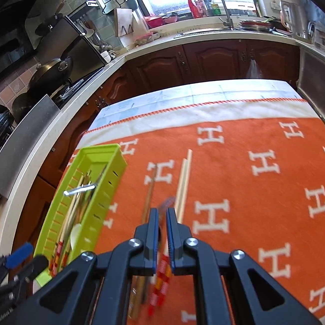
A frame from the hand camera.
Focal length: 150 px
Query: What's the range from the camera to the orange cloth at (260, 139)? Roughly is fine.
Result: Close to 23 cm.
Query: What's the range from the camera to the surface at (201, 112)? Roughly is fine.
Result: Close to 32 cm.
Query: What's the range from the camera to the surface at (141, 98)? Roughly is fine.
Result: Close to 47 cm.
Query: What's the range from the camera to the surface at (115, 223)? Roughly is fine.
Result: Close to 22 cm.
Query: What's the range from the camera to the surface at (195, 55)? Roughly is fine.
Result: Close to 71 cm.
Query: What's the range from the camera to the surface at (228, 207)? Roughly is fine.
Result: Close to 18 cm.
